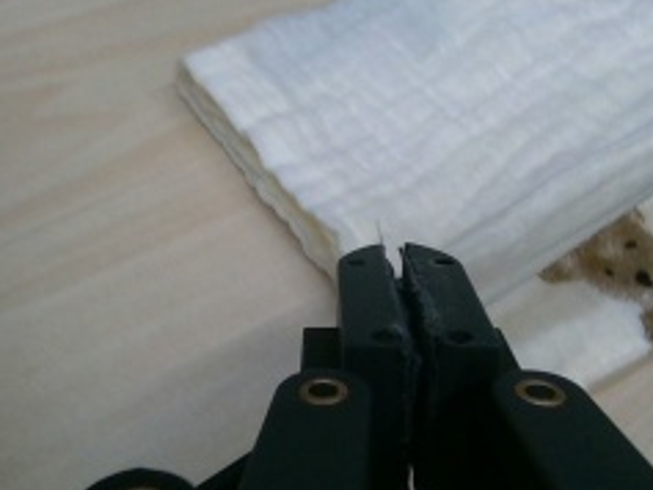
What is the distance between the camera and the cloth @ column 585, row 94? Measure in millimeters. Approximately 183 mm.
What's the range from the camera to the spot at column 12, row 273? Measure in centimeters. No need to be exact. Approximately 15 cm.
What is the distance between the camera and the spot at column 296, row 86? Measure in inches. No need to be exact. Approximately 7 in.
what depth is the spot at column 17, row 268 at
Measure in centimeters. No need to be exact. Approximately 15 cm.
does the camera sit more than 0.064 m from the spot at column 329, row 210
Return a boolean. True
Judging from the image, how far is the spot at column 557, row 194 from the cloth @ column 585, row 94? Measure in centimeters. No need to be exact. Approximately 5 cm.
